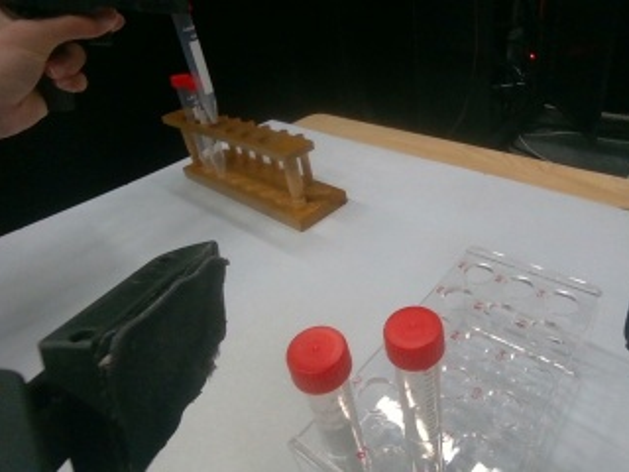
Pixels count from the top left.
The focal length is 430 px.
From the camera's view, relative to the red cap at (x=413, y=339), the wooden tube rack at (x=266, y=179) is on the left.
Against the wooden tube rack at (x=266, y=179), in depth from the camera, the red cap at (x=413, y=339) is closer.
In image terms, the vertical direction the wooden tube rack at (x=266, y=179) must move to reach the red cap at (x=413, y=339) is down.
